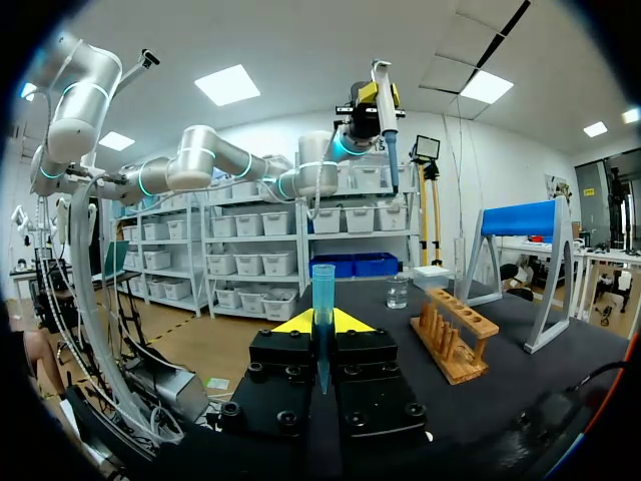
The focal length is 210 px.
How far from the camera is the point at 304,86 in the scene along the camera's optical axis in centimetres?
199.3

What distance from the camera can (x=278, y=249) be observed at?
2.56m

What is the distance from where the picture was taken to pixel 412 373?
0.854 ft

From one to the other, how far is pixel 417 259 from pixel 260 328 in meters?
1.94

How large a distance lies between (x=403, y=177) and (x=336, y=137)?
1.66 metres

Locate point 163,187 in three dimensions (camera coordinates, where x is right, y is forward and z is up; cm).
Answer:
(-49.0, 49.5, 14.0)

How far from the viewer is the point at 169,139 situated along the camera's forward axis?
8.507 feet

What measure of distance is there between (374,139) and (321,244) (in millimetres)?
2155

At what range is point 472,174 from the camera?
2380 millimetres

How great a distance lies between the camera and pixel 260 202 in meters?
2.37

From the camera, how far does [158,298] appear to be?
2269 mm

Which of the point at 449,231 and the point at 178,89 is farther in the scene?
the point at 449,231

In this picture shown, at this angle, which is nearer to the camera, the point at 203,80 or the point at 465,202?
the point at 203,80

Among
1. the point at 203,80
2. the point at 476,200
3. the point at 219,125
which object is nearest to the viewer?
the point at 203,80

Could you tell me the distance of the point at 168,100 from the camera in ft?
5.47

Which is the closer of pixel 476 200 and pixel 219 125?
pixel 476 200

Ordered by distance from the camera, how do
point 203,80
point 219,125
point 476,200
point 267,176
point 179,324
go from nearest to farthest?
1. point 267,176
2. point 203,80
3. point 179,324
4. point 476,200
5. point 219,125

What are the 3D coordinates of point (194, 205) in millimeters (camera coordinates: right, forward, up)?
(-1635, 2286, 354)

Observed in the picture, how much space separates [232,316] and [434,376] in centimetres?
252.5

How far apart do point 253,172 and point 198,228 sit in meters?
2.28

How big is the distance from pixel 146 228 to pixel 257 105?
92.10 inches

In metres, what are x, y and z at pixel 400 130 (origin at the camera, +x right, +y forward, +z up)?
(1.010, 2.474, 1.387)

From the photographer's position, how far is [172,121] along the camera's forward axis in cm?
214.2
